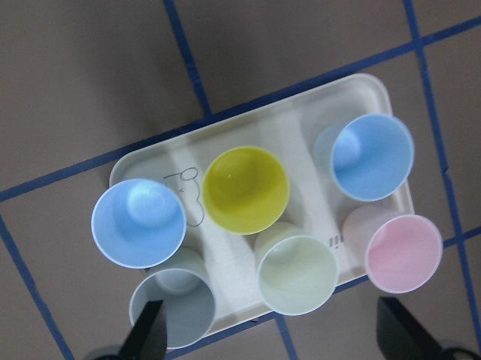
<question>I need to line up with the cup at (139, 223). How far sideways? Answer in a sentence.</question>
<answer>Laterally, the cup at (139, 223) lies away from the gripper tips by 122 mm left.</answer>
